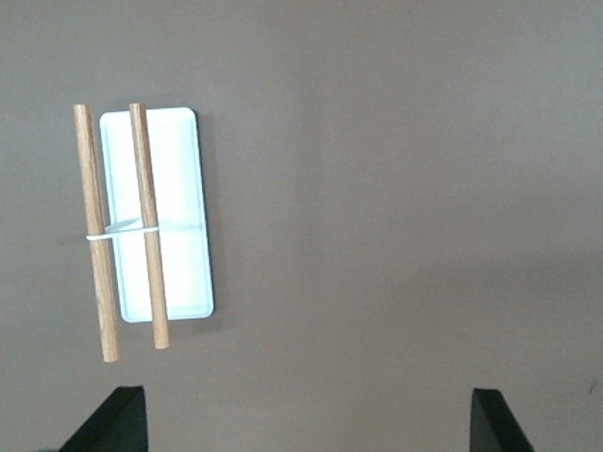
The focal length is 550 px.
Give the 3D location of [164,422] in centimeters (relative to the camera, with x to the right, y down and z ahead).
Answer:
(-16.2, 23.4, 67.1)

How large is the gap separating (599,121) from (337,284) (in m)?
0.355

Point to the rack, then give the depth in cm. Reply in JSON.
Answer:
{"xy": [175, 215], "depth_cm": 63.9}

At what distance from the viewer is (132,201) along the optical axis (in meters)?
0.633

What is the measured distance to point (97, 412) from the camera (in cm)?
13.8

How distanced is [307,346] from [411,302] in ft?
0.433

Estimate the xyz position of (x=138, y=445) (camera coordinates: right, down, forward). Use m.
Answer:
(-0.043, 0.058, 0.150)

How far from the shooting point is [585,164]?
608mm

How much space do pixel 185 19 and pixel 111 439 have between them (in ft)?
1.870

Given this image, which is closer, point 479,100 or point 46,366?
point 479,100

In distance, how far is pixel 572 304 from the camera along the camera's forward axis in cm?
62.5

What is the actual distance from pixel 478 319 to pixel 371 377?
0.469ft

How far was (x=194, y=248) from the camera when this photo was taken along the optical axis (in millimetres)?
642

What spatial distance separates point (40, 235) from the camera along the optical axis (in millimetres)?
657

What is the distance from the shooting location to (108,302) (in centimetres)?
54.1

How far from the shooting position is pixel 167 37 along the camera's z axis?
24.61 inches

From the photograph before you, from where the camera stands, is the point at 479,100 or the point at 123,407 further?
the point at 479,100
